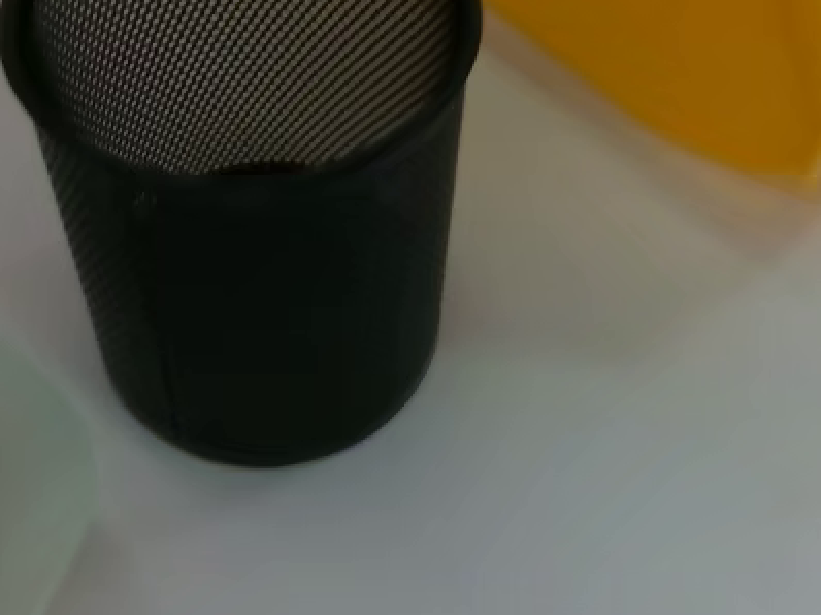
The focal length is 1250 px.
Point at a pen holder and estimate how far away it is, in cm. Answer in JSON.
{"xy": [240, 38], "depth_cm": 27.2}
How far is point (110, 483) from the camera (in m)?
0.269
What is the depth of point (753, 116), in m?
0.290
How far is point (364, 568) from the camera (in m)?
0.259
